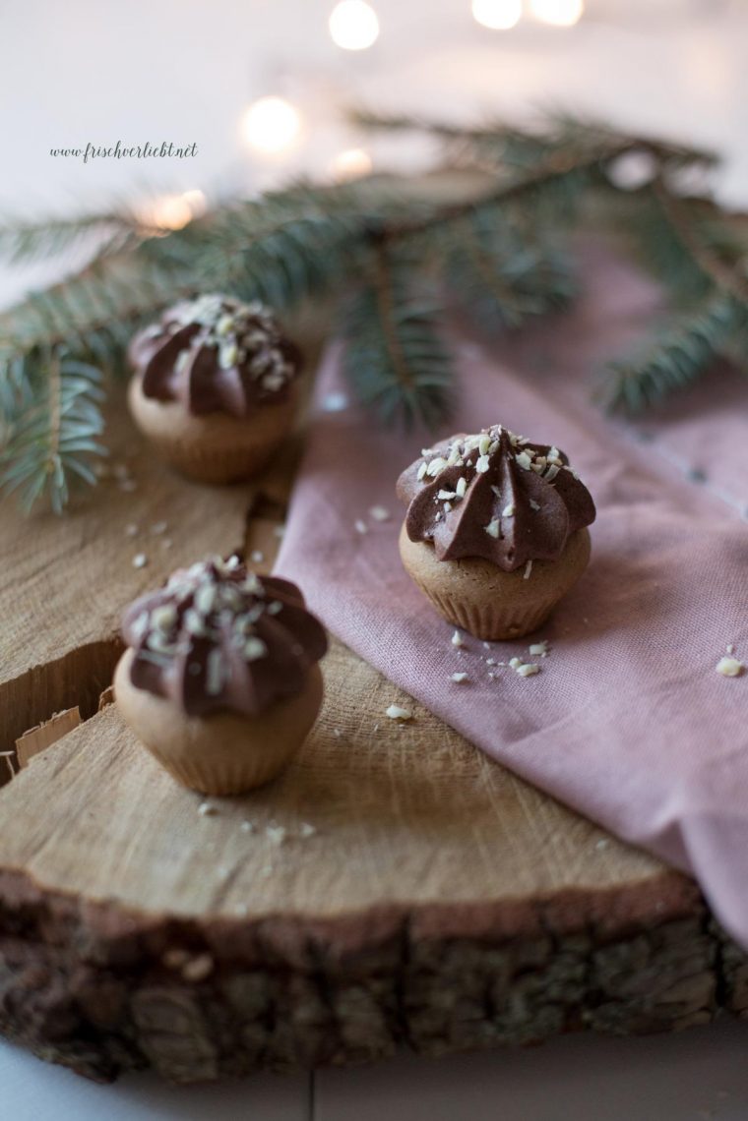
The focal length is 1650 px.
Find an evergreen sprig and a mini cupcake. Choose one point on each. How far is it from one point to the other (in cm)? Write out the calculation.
Evergreen sprig: pixel (396, 343), depth ≈ 47.4 cm
Mini cupcake: pixel (219, 674), depth ≈ 35.0 cm
Difference in the image plane ≈ 9.5 cm
Depth difference = 47.4 − 35.0 = 12.4 cm
Total distance = √(difference in the image plane² + depth difference²) = √(9.5² + 12.4²) = 15.6 cm
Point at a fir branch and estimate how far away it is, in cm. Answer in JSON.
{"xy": [533, 141], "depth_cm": 55.0}
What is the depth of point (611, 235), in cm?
57.3
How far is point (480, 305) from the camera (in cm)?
52.0
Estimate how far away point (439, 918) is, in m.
0.34
